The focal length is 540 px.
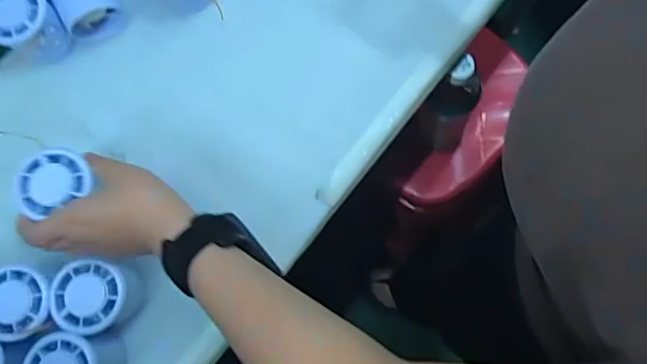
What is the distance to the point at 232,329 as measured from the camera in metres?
0.347

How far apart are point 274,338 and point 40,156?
230mm

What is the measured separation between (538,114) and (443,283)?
86.9 cm

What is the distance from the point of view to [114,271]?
432 millimetres

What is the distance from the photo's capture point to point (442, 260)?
105.3 centimetres

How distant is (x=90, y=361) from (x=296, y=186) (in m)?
0.209

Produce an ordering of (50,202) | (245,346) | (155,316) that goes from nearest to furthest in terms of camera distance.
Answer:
(245,346) < (50,202) < (155,316)

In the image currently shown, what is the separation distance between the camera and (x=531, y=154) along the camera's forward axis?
20.3 cm

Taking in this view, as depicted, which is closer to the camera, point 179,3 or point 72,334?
point 72,334

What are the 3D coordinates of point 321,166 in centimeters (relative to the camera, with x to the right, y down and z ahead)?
(-0.2, -1.5, 48.9)

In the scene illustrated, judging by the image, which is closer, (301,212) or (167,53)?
(301,212)

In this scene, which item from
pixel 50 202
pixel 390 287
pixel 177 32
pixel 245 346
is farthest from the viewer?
pixel 390 287

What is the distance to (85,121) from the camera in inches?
19.96

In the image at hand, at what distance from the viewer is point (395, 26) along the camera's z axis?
0.507m

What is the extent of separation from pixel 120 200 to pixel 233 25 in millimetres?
217

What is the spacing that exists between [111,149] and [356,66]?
240 mm

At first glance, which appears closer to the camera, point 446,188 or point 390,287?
point 446,188

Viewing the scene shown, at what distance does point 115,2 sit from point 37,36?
71mm

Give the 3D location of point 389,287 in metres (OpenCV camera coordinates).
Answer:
(0.137, 0.217, 1.118)

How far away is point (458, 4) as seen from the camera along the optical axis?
504 millimetres

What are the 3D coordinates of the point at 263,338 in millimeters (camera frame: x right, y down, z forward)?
(-37, 96, 342)

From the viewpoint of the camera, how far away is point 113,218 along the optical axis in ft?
1.259

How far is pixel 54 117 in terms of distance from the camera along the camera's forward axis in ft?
1.661
